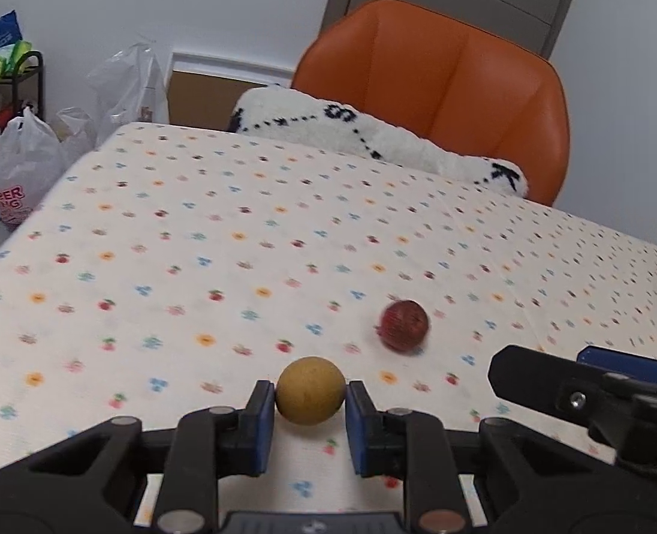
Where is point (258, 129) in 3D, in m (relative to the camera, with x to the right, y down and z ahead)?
(-0.105, -0.207, 0.647)

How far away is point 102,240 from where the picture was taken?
0.762 feet

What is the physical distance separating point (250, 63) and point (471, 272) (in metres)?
1.400

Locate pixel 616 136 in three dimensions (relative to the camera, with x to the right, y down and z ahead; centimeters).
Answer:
(91.9, -42.3, 116.5)

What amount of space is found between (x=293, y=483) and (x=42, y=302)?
0.146 meters

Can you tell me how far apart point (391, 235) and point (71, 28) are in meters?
1.593

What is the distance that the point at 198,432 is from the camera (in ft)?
0.299

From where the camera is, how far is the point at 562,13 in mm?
1375

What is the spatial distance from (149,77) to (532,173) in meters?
1.160

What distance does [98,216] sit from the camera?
248 millimetres

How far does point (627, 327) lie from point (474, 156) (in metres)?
0.472

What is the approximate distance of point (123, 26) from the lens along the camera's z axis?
1.299 metres

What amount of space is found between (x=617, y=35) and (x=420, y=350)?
1.534 m

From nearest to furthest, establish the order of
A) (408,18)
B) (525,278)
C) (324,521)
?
(324,521) → (525,278) → (408,18)

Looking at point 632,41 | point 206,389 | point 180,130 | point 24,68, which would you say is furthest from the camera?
point 24,68

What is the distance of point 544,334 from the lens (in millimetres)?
277

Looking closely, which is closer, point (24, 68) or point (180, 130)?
point (180, 130)

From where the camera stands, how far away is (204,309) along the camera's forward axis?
8.48 inches

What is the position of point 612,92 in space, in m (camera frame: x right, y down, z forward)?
(0.939, -0.585, 1.175)

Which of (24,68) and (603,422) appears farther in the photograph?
(24,68)

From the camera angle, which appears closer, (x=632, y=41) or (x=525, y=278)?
(x=525, y=278)

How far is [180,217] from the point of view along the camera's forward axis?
0.887ft

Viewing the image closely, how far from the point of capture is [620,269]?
411 mm
